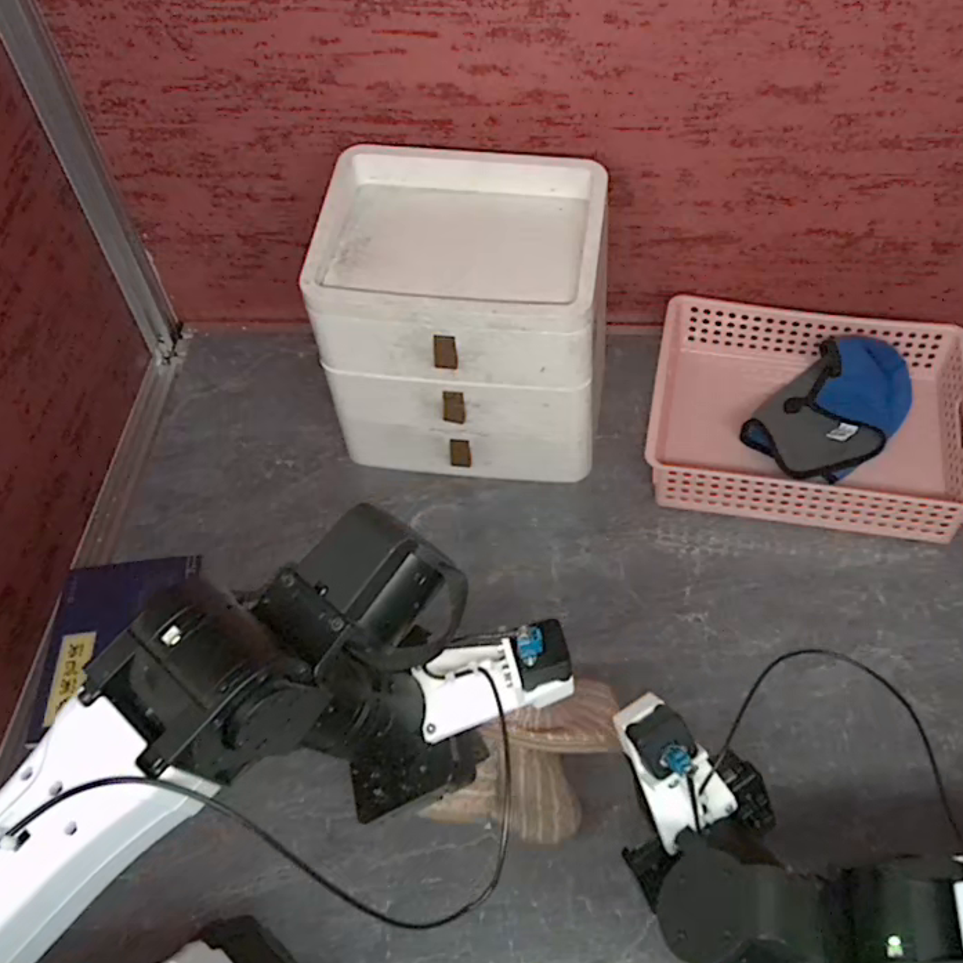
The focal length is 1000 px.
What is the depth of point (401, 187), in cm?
102.7
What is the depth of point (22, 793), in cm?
41.7
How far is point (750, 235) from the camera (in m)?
1.155
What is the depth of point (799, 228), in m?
1.150
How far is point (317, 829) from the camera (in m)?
0.857
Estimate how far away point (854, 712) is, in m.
0.935
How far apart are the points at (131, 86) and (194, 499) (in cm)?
43.1
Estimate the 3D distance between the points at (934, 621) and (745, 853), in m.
0.460
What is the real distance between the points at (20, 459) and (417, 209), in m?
0.462
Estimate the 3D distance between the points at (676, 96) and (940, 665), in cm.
62.1
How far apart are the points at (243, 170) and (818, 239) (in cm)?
65.1
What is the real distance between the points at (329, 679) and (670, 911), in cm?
21.9
